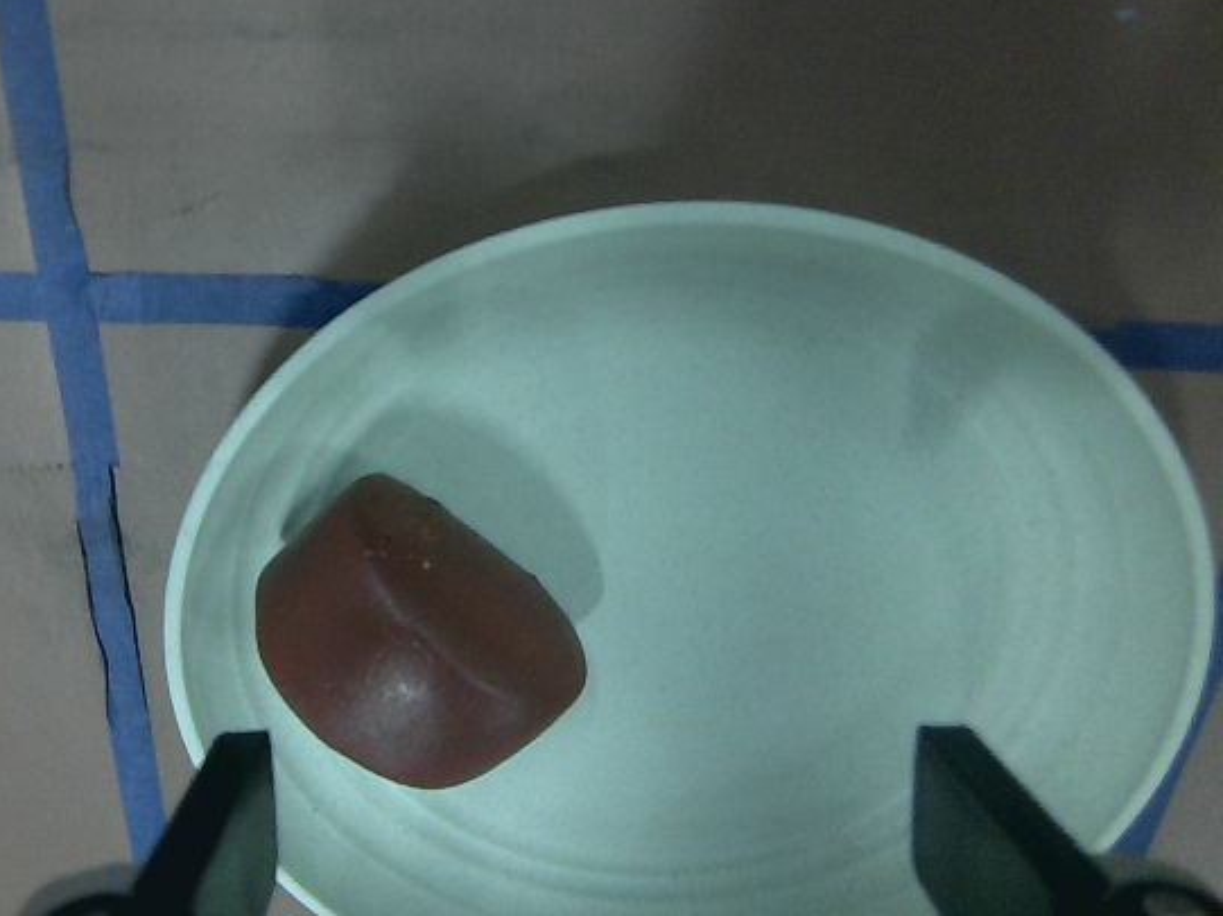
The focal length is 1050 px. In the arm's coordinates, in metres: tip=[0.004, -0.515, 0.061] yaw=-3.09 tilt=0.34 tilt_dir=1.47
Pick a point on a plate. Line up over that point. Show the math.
Plate: at (839, 496)
Where the gripper would land: (580, 530)
Gap right in the picture ≈ 0.052 m
Gap up in the picture ≈ 0.009 m
Picture right, in the arm's axes = (cos(yaw), sin(yaw)) = (cos(-3.09), sin(-3.09)) = (-0.999, -0.052)
Picture up, in the arm's axes = (-sin(yaw), cos(yaw)) = (0.052, -0.999)
Move = gap right · picture right + gap up · picture up = 0.052 · (-0.999, -0.052) + 0.009 · (0.052, -0.999) = (-0.051, -0.012) m
New position = tip + move = (0.004, -0.515) + (-0.051, -0.012) = (-0.047, -0.527) m
Length of the move = √((-0.051)² + (-0.012)²) = 0.052 m
Lined up already (within 0.02 m)? 0.052 ≥ 0.02, so no
